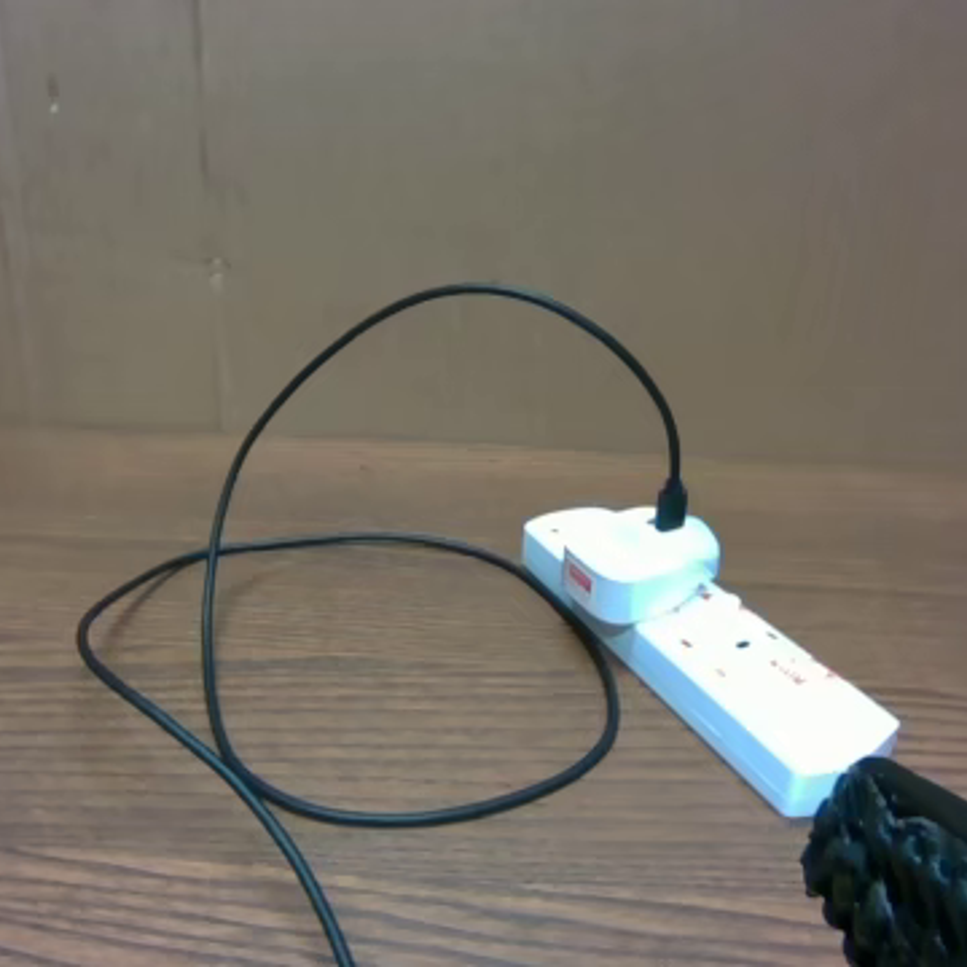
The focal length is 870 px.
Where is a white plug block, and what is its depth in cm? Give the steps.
Position in the image: (627, 562)
Opposite edges: (619, 512), (623, 625)
Size in pixels = √((623 − 619)² + (625 − 512)²) = 113 px
Actual size ≈ 5.5 cm
Depth = focal length × actual size ÷ size in pixels = 870 × 5.5 ÷ 113 = 42.3 cm
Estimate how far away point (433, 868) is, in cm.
30.2
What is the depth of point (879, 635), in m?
0.430
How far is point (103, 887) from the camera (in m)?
0.293
